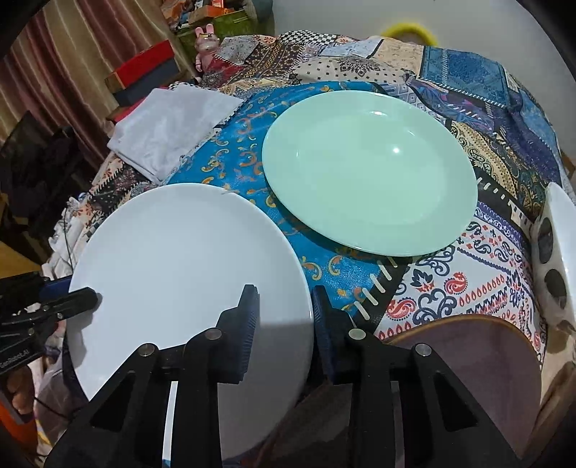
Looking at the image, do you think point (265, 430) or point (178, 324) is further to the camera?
point (178, 324)

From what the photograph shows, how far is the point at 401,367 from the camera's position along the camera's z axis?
0.200 feet

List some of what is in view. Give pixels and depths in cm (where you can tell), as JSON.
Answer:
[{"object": "mint green plate", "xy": [367, 169], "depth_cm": 16.2}, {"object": "white spotted bowl", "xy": [556, 252]}, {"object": "brown plate", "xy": [479, 353]}]

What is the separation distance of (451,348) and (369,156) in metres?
0.154

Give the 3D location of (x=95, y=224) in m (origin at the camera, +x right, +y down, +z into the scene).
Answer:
(-0.459, -0.038, 0.404)

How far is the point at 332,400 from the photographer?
3.03 inches

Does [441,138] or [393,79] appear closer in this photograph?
[441,138]

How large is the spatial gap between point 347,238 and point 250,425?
0.390 feet

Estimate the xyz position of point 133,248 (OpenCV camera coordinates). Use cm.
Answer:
(-11.5, 0.7, 14.5)

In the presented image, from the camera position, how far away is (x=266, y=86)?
0.493 m

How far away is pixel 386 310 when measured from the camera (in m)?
0.109

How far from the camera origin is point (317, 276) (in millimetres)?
132

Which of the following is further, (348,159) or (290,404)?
(348,159)

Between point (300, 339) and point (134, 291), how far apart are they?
4.88 inches

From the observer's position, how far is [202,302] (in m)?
0.130

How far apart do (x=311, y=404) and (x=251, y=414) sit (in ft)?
0.115

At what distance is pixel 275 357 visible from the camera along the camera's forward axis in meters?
0.102

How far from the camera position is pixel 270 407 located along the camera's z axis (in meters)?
0.088
